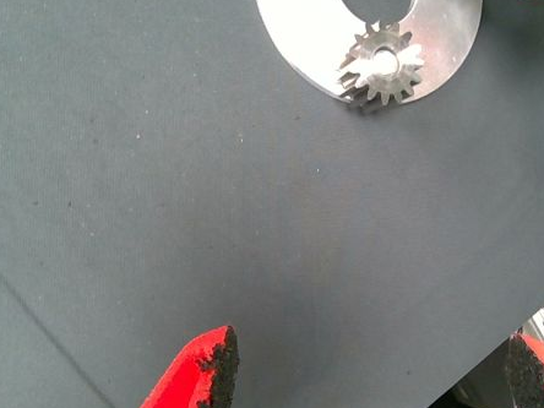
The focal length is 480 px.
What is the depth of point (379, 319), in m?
0.28
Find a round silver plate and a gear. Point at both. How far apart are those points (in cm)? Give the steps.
Round silver plate: pixel (305, 16), depth ≈ 25.1 cm
Gear: pixel (379, 68), depth ≈ 24.6 cm
Offset across the image ≈ 4.8 cm
Depth offset = 25.1 - 24.6 = 0.5 cm
Straight-line distance = √(offset across the image² + depth offset²) = √(4.8² + 0.5²) = 4.8 cm
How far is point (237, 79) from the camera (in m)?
0.25
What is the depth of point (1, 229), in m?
0.22
